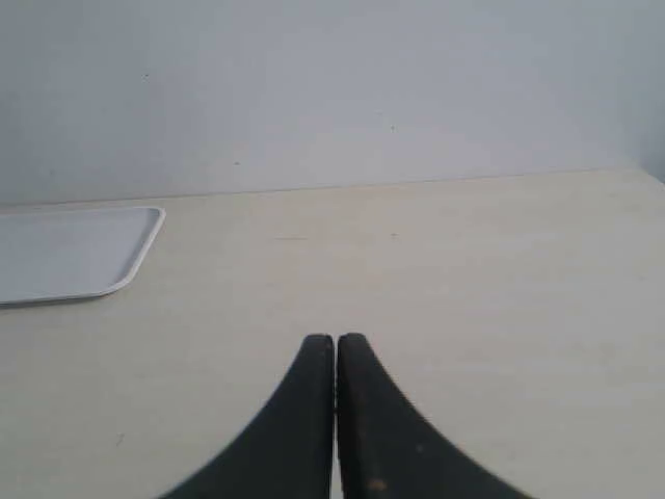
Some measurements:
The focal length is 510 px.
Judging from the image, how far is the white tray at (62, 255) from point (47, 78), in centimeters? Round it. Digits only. 22
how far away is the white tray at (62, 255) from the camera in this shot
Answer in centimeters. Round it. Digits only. 57
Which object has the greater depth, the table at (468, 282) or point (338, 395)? table at (468, 282)
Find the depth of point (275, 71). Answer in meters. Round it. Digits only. 0.62
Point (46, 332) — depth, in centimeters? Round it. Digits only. 45
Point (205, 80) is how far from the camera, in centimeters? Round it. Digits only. 62
